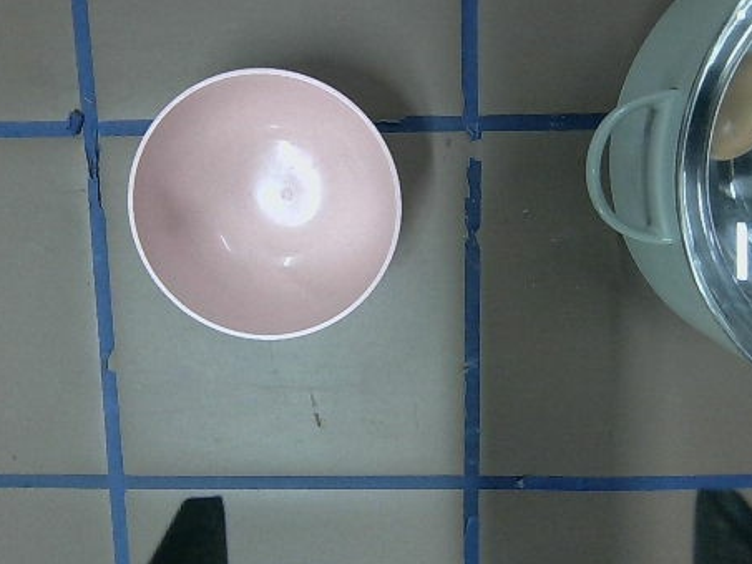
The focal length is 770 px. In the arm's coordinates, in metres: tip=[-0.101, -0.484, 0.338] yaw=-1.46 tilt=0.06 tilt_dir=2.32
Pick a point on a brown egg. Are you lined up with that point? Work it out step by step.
Brown egg: pixel (749, 106)
Going straight down, the gripper lands at: (438, 252)
Offset right in the picture ~ 0.164 m
Offset up in the picture ~ 0.089 m
Picture right, in the arm's axes = (cos(yaw), sin(yaw)) = (cos(-1.46), sin(-1.46)) = (0.111, -0.994)
Picture up, in the arm's axes = (-sin(yaw), cos(yaw)) = (0.994, 0.111)
Move = offset right * picture right + offset up * picture up = 0.164 * (0.111, -0.994) + 0.089 * (0.994, 0.111) = (0.107, -0.153) m
New position = tip + move = (-0.101, -0.484) + (0.107, -0.153) = (0.006, -0.637) m
Distance to move = sqrt(0.107**2 + (-0.153)**2) = 0.187 m
Lined up (within 0.02 m)? 0.187 >= 0.02, so no
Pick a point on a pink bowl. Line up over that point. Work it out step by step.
Pink bowl: pixel (266, 193)
Going straight down, the gripper lands at: (438, 252)
Offset right in the picture ~ -0.109 m
Offset up in the picture ~ 0.040 m
Picture right, in the arm's axes = (cos(yaw), sin(yaw)) = (cos(-1.46), sin(-1.46)) = (0.111, -0.994)
Picture up, in the arm's axes = (-sin(yaw), cos(yaw)) = (0.994, 0.111)
Move = offset right * picture right + offset up * picture up = -0.109 * (0.111, -0.994) + 0.040 * (0.994, 0.111) = (0.028, 0.113) m
New position = tip + move = (-0.101, -0.484) + (0.028, 0.113) = (-0.073, -0.371) m
Distance to move = sqrt(0.028**2 + 0.113**2) = 0.116 m
Lined up already (within 0.02 m)? 0.116 >= 0.02, so no
